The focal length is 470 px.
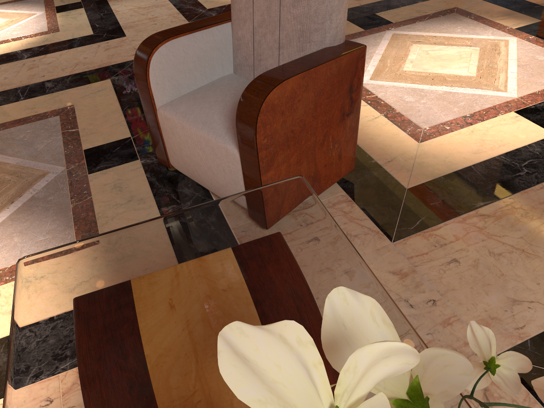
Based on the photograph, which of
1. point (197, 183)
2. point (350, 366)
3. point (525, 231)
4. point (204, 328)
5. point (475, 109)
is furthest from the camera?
point (475, 109)

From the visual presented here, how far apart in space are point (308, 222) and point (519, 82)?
2.02 metres

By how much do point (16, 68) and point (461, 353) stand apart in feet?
11.0

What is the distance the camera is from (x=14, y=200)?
2101mm

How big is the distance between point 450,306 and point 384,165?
761 millimetres

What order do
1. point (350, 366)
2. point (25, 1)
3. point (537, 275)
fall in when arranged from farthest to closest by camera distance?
point (25, 1) > point (537, 275) > point (350, 366)

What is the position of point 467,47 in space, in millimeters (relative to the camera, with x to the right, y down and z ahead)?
(1226, -868, 2956)

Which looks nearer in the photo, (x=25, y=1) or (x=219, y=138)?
(x=219, y=138)

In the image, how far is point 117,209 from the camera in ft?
6.53

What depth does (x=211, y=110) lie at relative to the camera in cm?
180

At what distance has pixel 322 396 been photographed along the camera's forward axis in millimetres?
267

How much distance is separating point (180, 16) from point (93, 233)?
2.58 meters

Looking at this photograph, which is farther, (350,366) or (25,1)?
(25,1)

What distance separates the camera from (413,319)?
4.74ft

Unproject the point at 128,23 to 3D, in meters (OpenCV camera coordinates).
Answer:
(-1.19, -1.34, 3.90)

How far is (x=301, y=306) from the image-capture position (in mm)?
920

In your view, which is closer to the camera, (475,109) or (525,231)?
(525,231)

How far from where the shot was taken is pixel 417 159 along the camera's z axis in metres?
2.08

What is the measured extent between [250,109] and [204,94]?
0.50m

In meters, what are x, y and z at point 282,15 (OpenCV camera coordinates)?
(0.04, -0.62, 1.73)

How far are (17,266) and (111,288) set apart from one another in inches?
10.0

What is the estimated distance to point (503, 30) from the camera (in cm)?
311

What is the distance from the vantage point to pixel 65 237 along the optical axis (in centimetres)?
188
